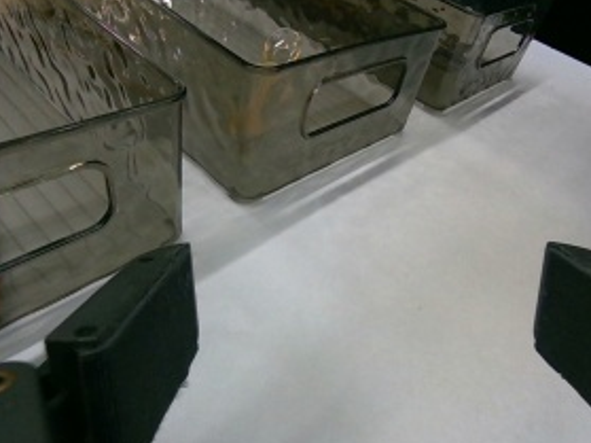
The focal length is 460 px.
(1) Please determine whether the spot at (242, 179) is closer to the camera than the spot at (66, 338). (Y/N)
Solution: N
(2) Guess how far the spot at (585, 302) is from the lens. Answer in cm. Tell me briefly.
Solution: Roughly 6.8 centimetres.
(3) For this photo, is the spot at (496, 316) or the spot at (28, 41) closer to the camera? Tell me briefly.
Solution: Going with the spot at (496, 316).
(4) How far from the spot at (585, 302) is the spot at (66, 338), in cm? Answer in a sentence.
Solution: The distance is about 7.8 centimetres.
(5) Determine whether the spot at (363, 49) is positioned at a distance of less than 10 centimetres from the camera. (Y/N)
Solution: N
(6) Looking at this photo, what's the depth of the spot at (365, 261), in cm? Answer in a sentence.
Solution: It's roughly 22.9 centimetres from the lens.
